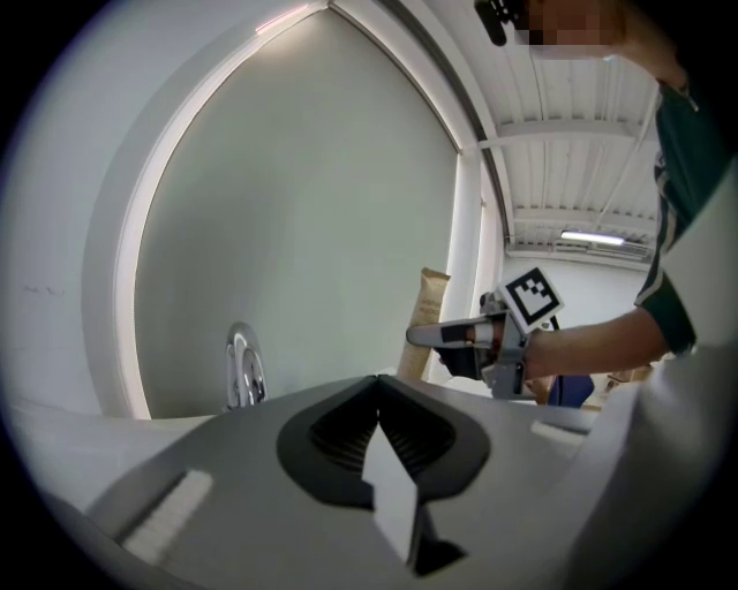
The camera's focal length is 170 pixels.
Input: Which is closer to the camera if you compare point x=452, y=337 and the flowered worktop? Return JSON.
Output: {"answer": null}
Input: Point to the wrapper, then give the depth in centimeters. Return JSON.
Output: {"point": [431, 318], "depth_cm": 23.0}
